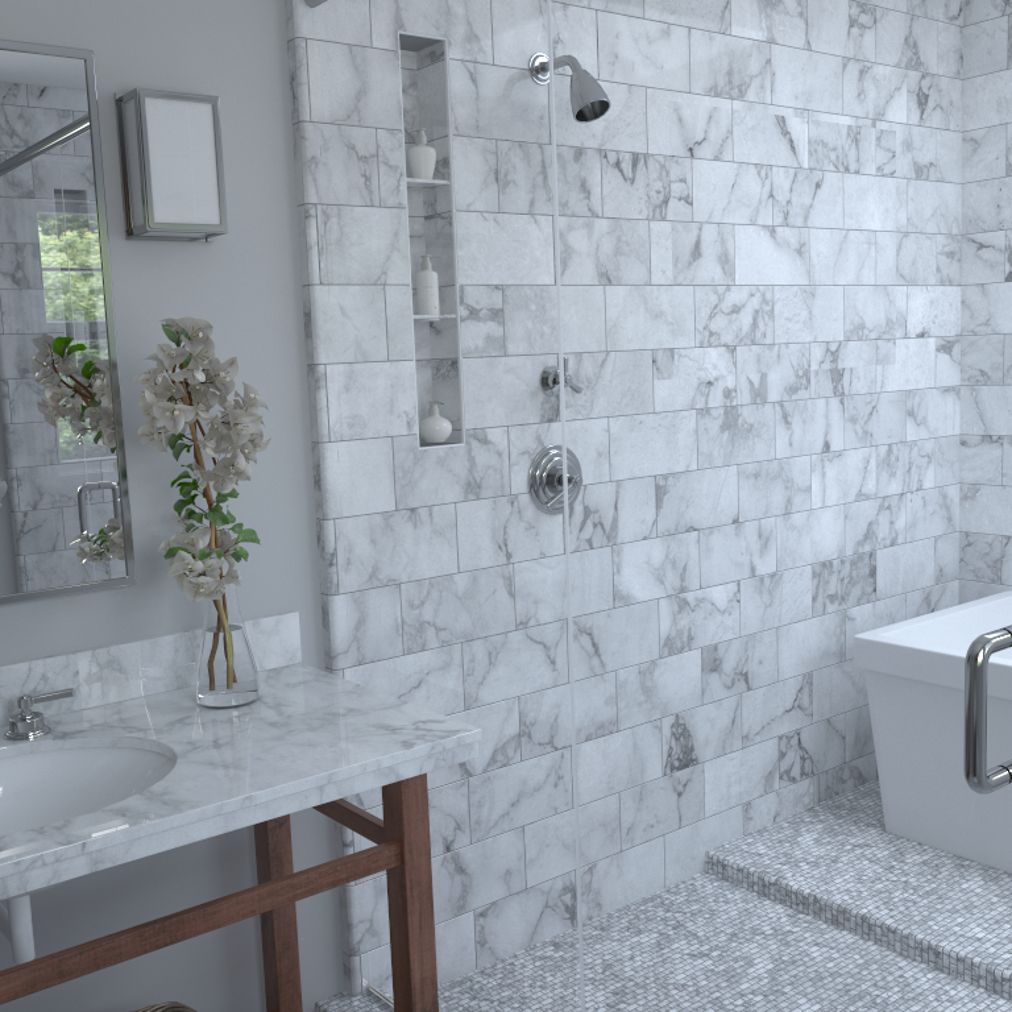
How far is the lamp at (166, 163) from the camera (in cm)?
218.9
